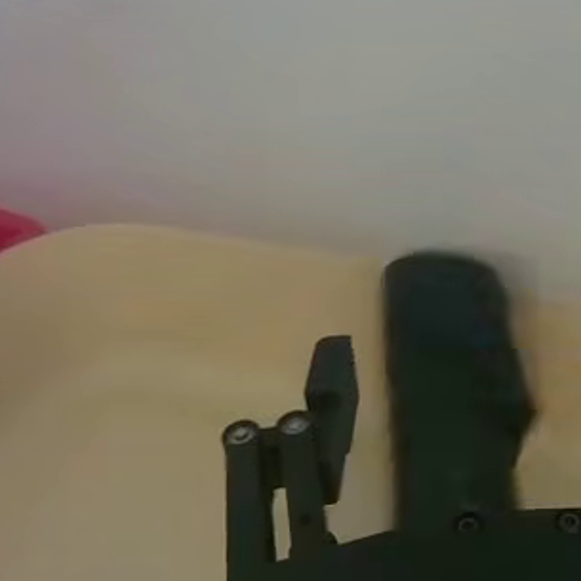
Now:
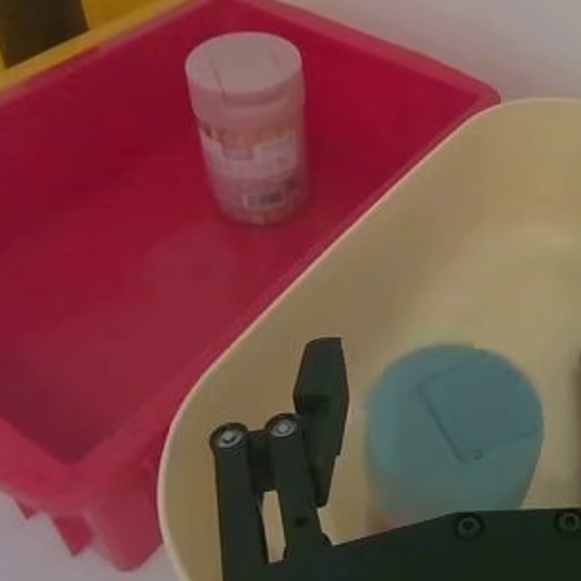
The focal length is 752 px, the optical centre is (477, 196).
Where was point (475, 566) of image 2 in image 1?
on the gripper
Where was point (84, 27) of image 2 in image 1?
out of view
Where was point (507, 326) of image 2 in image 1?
[71, 451]
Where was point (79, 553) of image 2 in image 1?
out of view
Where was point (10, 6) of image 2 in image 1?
out of view
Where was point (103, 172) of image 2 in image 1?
out of view
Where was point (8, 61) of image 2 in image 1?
out of view
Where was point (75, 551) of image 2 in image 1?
out of view
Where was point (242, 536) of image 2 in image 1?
on the gripper
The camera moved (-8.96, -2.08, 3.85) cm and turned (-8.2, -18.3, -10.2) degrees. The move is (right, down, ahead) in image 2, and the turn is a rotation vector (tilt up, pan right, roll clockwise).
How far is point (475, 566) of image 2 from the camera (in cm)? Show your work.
Same point in image 1: it moves with the camera, so can't triangulate
Depth ≈ 10.5 cm
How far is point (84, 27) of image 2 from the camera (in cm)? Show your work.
Same point in image 1: out of view, so can't triangulate
Depth ≈ 40.6 cm
